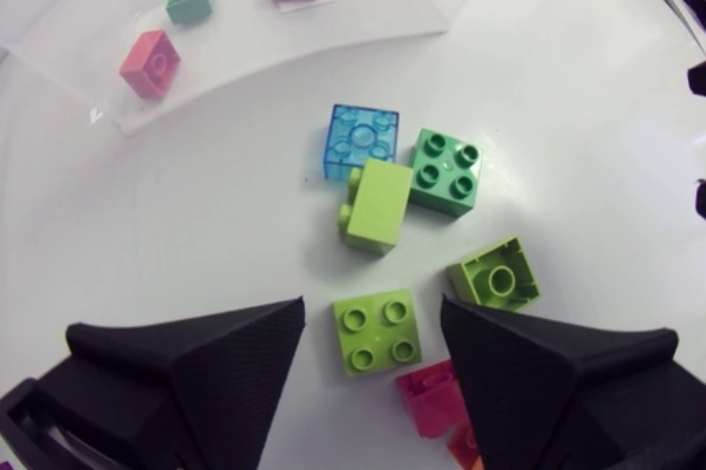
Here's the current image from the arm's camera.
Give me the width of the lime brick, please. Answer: Looks like 32 millimeters.
